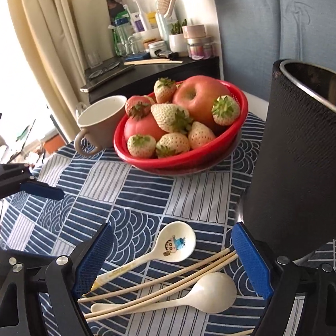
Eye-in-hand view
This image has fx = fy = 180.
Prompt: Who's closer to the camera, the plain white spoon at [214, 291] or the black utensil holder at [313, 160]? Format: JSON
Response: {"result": "black utensil holder"}

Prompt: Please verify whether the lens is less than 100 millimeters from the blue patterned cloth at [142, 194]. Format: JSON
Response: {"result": false}

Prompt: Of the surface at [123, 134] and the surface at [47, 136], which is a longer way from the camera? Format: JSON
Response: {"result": "surface at [47, 136]"}

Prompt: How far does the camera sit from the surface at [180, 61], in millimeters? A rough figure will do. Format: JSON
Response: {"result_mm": 390}

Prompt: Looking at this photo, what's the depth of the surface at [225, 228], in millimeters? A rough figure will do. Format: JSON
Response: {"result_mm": 176}

